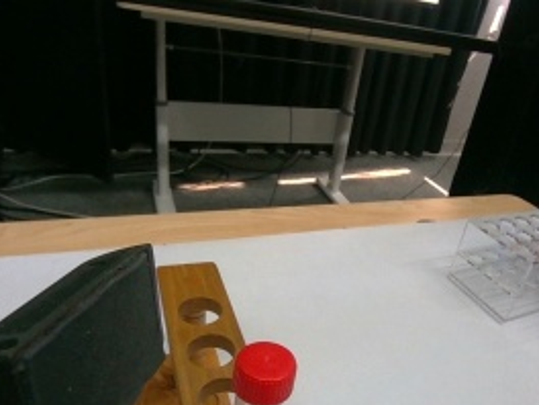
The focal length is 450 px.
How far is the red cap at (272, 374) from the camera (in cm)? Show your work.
Actual size ≈ 2.0 cm
Endpoints: (233, 374), (295, 374)
Size in the image = 295 − 233 = 62 px
Distance = focal length × actual size ÷ size in the image = 450 × 2.0 ÷ 62 = 14.5 cm
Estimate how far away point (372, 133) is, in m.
2.563
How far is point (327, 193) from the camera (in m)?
2.044
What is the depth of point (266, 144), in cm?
232.4
